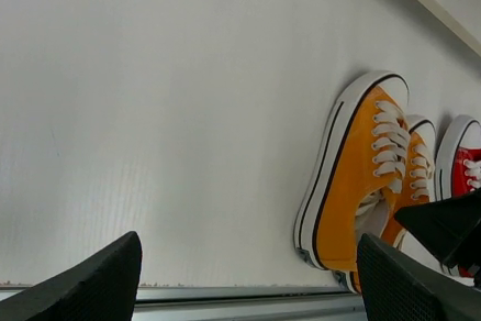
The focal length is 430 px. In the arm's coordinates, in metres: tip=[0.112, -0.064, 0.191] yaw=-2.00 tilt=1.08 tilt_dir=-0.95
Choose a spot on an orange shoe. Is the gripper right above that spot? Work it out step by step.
Orange shoe: pixel (356, 185)
Spot straight below the gripper: (61, 222)
Gap right in the picture ≈ 0.269 m
Gap up in the picture ≈ 0.027 m
Picture right, in the arm's axes = (cos(yaw), sin(yaw)) = (cos(-2.00), sin(-2.00)) = (-0.416, -0.909)
Picture up, in the arm's axes = (-sin(yaw), cos(yaw)) = (0.909, -0.416)
Move = gap right × picture right + gap up × picture up = 0.269 × (-0.416, -0.909) + 0.027 × (0.909, -0.416) = (-0.087, -0.256) m
Target = tip + move = (0.112, -0.064) + (-0.087, -0.256) = (0.025, -0.320) m
Distance to move = √((-0.087)² + (-0.256)²) = 0.270 m
Lined up (within 0.02 m)? 0.270 ≥ 0.02, so no
